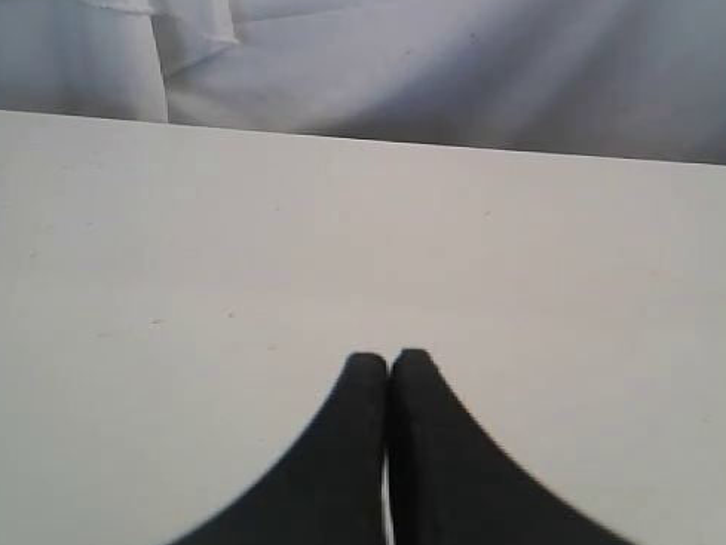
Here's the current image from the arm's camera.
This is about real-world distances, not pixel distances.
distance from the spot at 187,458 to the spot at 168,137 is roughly 39.4 cm
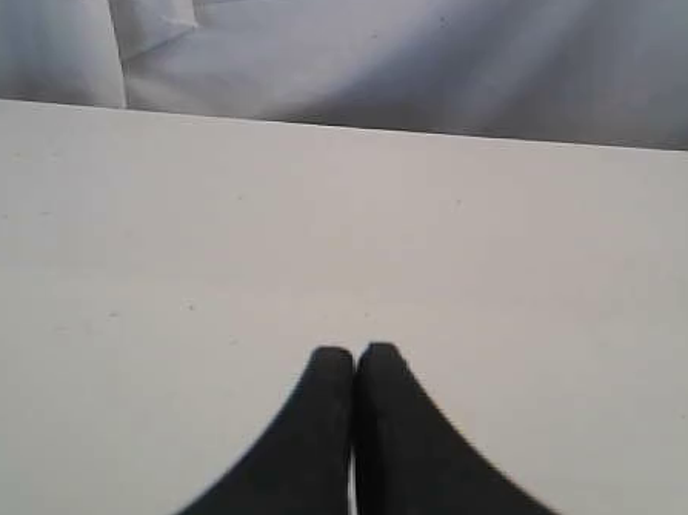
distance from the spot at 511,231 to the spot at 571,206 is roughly 7.1 cm
